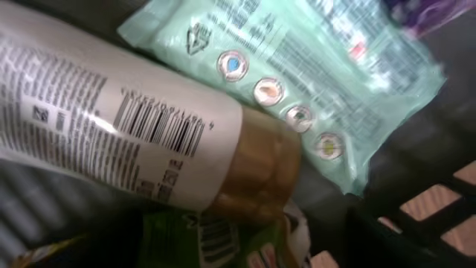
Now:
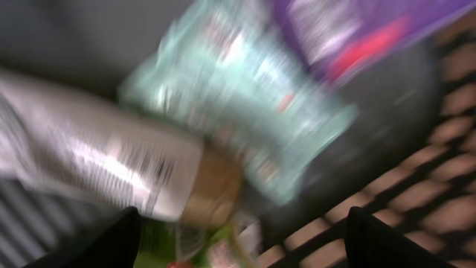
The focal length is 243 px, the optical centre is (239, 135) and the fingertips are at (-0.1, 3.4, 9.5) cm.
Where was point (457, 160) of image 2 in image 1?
out of view
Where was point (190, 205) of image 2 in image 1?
[223, 194]
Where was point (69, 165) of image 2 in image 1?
[42, 129]
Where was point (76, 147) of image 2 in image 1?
[52, 101]
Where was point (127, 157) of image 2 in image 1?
[130, 121]
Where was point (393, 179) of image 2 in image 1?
out of view
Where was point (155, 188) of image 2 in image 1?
[173, 167]
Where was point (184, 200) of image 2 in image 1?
[216, 186]
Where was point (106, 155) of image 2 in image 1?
[98, 117]
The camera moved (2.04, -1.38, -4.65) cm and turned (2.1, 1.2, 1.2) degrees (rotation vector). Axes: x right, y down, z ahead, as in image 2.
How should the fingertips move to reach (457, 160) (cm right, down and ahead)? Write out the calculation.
Same point in image 1: out of view, so can't triangulate
Depth by eye: about 15.2 cm
Right of the camera: about 13.9 cm
Down from the camera: about 1.6 cm
Offset = (right, down, depth) - fingertips = (13.9, 1.6, 15.2) - (-0.1, 3.4, 9.5) = (14.0, -1.8, 5.7) cm
Is that point where the fingertips would close? no
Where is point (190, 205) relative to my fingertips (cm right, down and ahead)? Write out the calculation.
Same point in image 1: (223, 194)
Lens distortion: small
Without the rotation = (223, 194) rotated by (-2.1, -1.2, -1.2) degrees = (219, 204)
Disparity in x = 219 - 190 = 29 px
Pixels from centre = 219 - 239 = -20 px
Depth = (focal length * move right - pixels from centre * move ahead) / disparity = (243 * 2.04 - (-20) * (-4.65)) / 29 = (495.72 - 93) / 29 = 402.72 / 29 = 13.9 cm
Right of the camera = (x - centre x) * depth / focal length = (190 - 239) * 13.9 / 243 = -2.8 cm
Down from the camera = (y - centre y) * depth / focal length = (205 - 135) * 13.9 / 243 = 4.0 cm
Offset = (right, down, depth) - fingertips = (-2.8, 4.0, 13.9) - (-0.1, 3.4, 9.5) = (-2.7, 0.6, 4.4) cm
Is that point where the fingertips would close? no
